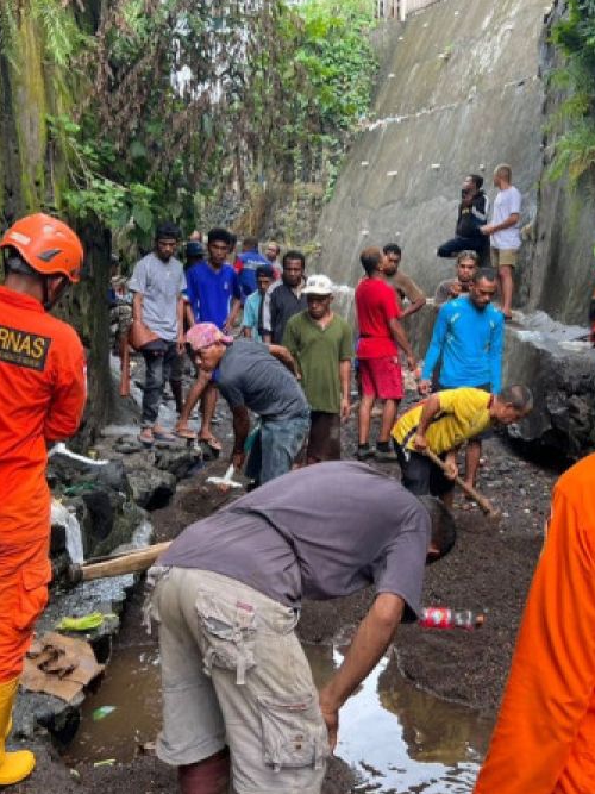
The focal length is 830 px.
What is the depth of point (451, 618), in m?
2.90
